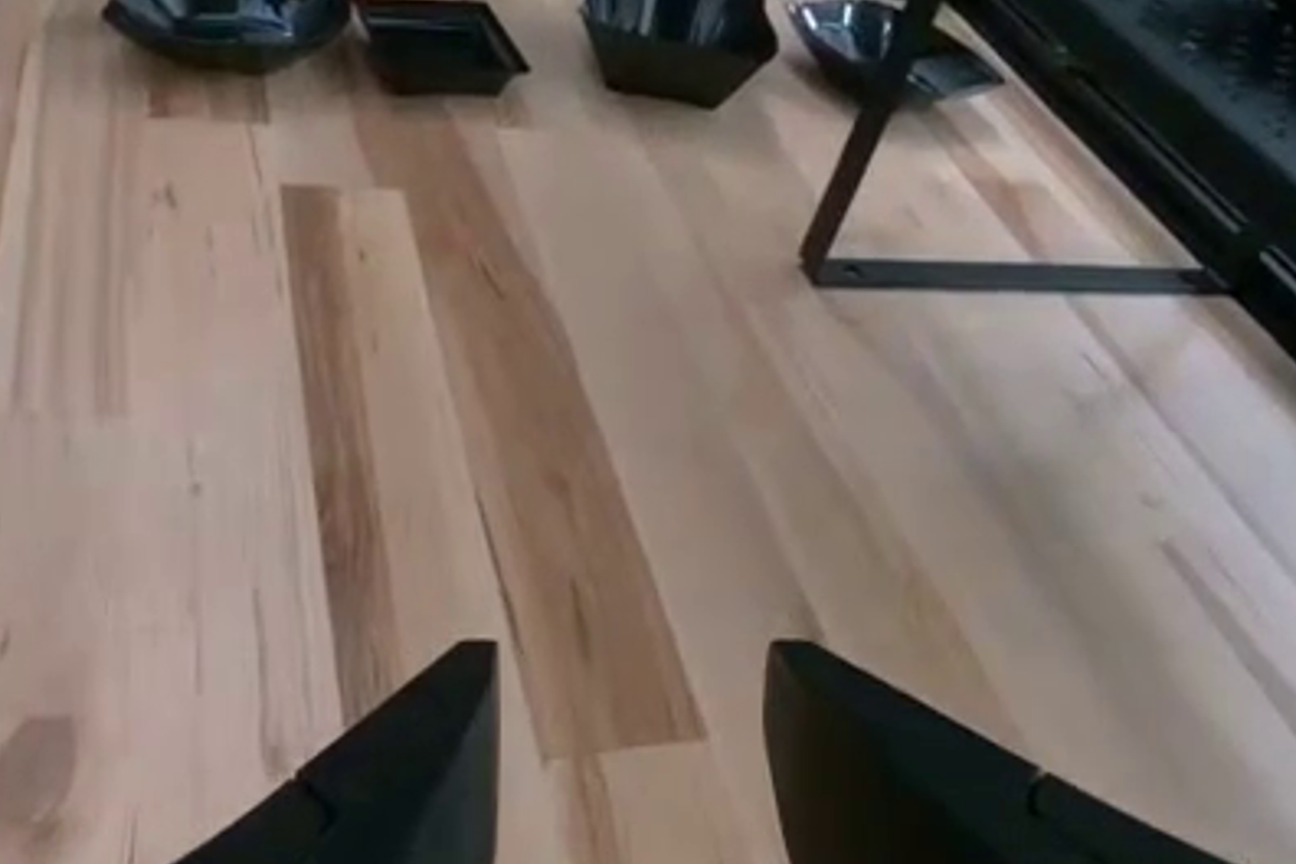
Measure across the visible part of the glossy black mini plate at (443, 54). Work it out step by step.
True size ~ 6.3 cm
Edges: (368, 45), (515, 45)
Apparent size = 515 - 368 = 147 px
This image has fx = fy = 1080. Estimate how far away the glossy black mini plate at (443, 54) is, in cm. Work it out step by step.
Depth = focal length * true size / apparent size = 1080 * 6.3 / 147 = 46.3 cm
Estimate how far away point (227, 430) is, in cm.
29.9
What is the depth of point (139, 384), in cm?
30.3
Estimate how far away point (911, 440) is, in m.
0.36
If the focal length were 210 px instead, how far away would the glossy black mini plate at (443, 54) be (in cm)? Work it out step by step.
Depth = focal length * true size / apparent size = 210 * 6.3 / 147 = 9.0 cm
